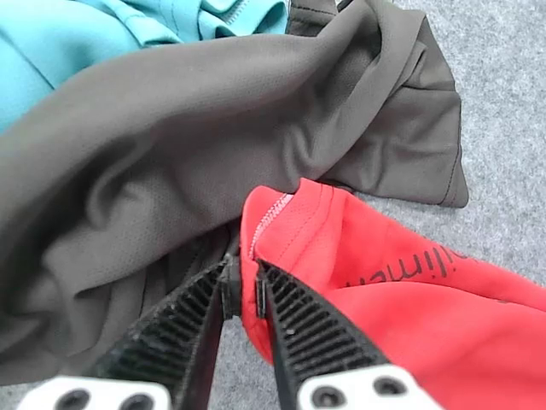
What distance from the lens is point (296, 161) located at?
0.190m

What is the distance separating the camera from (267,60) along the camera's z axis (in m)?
0.155

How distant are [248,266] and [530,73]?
9.82 inches

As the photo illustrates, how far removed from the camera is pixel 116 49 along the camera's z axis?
0.146 metres

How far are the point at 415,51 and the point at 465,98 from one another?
0.077 m

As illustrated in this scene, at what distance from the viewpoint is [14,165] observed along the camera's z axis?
0.116 m

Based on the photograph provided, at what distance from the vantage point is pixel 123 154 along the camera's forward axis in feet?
0.434

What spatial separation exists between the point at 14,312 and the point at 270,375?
0.430ft

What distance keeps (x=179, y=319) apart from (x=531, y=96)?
0.276 m

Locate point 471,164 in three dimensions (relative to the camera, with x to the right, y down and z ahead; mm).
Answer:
(132, -24, 248)

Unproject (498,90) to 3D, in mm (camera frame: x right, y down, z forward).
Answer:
(154, -74, 256)

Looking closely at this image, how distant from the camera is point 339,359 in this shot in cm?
8.5

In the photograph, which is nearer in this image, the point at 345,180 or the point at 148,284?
the point at 148,284

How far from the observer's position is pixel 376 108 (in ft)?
0.618

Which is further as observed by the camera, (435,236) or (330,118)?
(435,236)

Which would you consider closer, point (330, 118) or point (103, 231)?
point (103, 231)

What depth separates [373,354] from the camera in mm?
85

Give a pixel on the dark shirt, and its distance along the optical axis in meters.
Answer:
(214, 128), 0.152 meters
